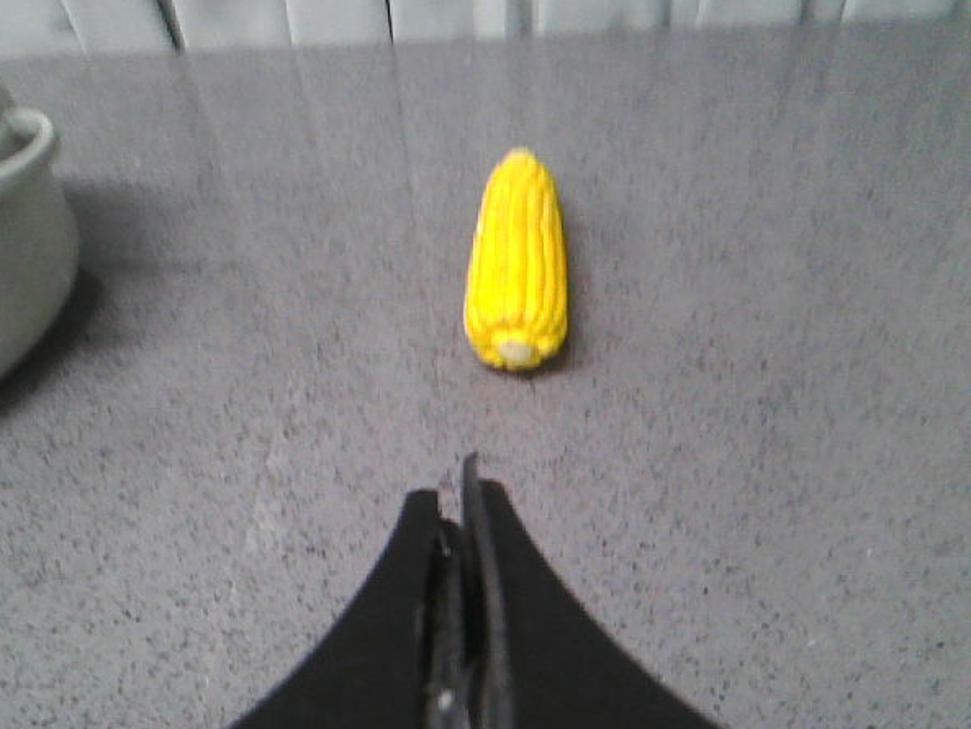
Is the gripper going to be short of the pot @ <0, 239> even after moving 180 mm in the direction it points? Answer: Yes.
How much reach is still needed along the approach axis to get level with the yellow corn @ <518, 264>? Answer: Roughly 28.8 cm.
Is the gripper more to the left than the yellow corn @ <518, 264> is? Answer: Yes.
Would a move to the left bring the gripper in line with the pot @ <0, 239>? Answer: Yes.
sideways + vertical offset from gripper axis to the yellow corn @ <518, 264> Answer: Right by 3.3 cm, down by 4.0 cm.
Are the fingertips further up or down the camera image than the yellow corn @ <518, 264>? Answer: Down.
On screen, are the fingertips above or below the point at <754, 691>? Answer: Above.
